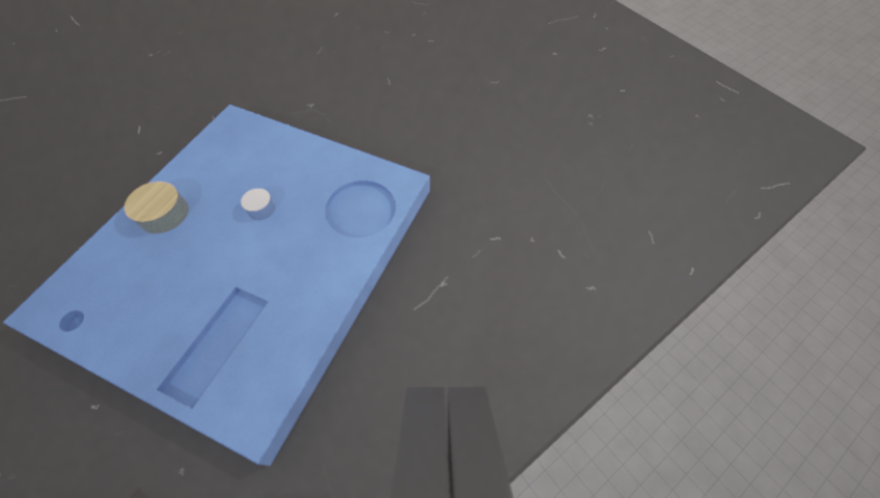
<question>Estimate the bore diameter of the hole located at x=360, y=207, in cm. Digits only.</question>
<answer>4</answer>
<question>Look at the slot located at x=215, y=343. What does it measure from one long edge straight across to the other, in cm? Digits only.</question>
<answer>2</answer>
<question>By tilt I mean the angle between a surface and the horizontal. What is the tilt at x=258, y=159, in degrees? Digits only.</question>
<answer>0</answer>
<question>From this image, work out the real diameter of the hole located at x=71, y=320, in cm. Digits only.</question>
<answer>1</answer>
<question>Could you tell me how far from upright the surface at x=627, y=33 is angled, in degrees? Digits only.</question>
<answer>90</answer>
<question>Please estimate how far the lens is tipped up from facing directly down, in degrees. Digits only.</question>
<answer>30</answer>
